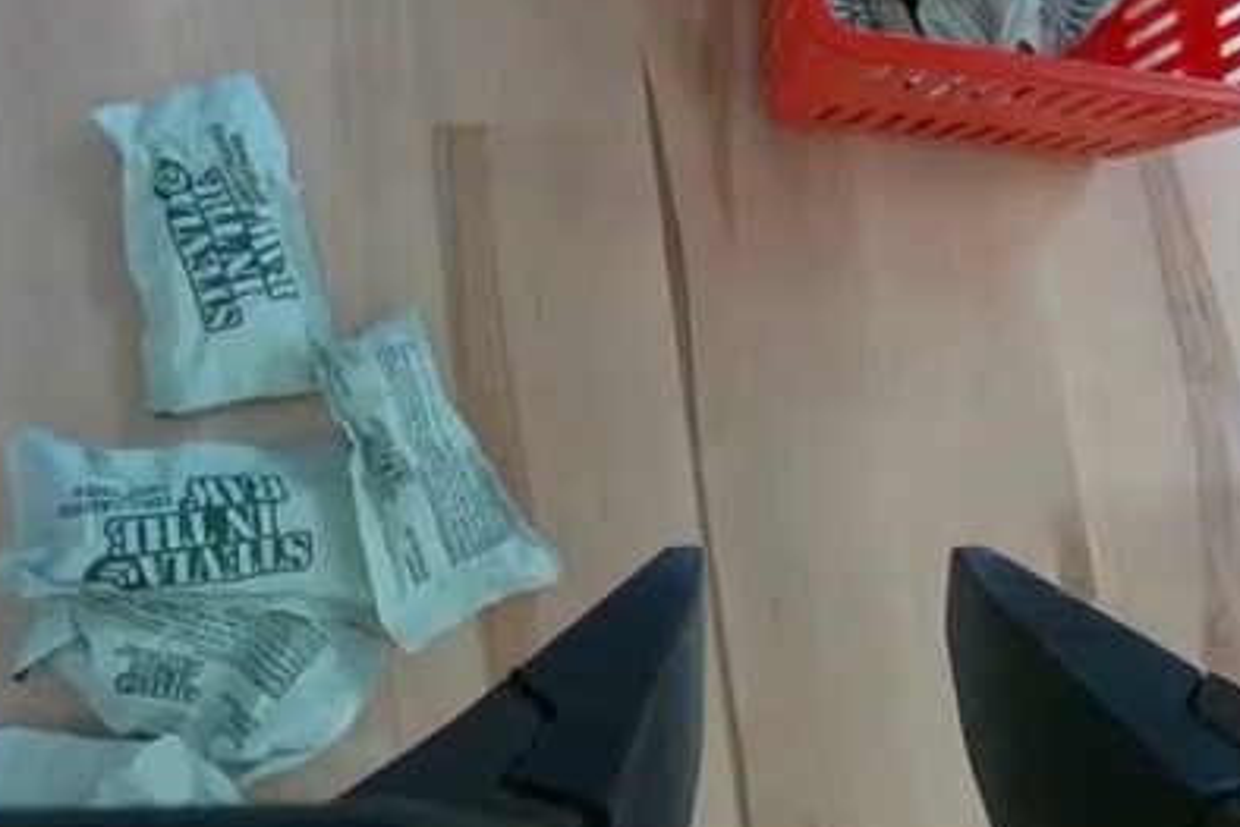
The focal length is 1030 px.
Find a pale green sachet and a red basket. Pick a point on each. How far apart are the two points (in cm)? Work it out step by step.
Pale green sachet: at (215, 231), depth ≈ 17.5 cm
Red basket: at (1216, 55), depth ≈ 21.9 cm
Offset across the image ≈ 19.7 cm
Depth offset = 21.9 − 17.5 = 4.4 cm
Distance = √(offset across the image² + depth offset²) = √(19.7² + 4.4²) = 20.2 cm
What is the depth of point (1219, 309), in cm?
24.7
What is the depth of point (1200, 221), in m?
0.25
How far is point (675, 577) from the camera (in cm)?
9.7
